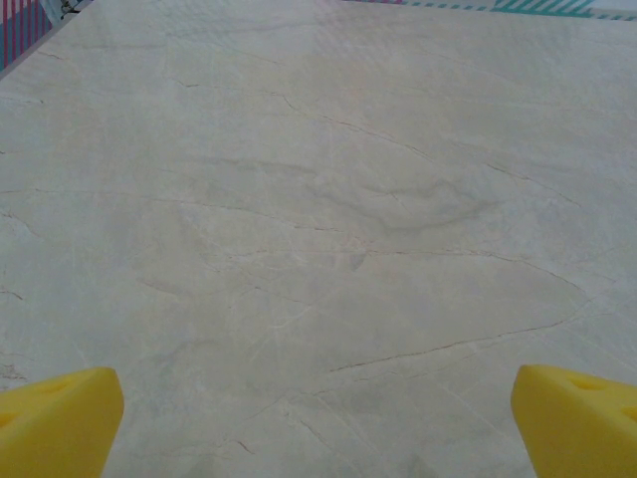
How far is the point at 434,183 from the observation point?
0.693 ft

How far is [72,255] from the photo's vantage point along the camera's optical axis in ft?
0.589

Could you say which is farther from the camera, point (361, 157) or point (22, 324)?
point (361, 157)

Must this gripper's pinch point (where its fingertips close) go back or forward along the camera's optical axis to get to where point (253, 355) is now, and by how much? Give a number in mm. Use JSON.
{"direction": "forward", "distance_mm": 59}

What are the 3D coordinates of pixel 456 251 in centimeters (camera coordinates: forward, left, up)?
(18.4, -6.8, -0.5)

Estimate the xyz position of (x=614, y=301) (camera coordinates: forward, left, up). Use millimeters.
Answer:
(169, -132, -27)

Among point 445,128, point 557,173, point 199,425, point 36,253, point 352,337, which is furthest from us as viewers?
point 445,128

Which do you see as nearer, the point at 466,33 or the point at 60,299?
the point at 60,299

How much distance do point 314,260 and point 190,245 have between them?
0.192 ft

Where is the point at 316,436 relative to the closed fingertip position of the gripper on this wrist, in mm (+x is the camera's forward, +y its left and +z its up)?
(42, 0, -33)

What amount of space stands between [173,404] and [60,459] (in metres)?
0.071

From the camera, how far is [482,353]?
6.07 inches

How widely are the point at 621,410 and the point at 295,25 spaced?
1.109 feet

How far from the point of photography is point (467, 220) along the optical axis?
7.70 inches

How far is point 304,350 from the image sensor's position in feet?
0.505

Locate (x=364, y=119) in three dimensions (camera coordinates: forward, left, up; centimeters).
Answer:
(24.5, -3.3, 7.5)

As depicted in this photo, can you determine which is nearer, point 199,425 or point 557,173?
point 199,425

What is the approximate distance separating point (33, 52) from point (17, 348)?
0.837 feet

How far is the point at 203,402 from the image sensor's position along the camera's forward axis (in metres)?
0.141

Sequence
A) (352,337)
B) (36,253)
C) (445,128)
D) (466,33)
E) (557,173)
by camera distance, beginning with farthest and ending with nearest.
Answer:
(466,33) → (445,128) → (557,173) → (36,253) → (352,337)

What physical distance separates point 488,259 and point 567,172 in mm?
86

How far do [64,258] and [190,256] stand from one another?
0.191ft

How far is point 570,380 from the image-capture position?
7.9 centimetres

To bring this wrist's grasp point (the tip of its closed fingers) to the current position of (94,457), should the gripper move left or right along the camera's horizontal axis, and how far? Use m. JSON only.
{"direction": "left", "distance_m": 0.048}

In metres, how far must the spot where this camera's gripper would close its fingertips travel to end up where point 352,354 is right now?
0.063

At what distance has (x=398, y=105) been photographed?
0.839 feet

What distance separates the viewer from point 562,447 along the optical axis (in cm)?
7.6
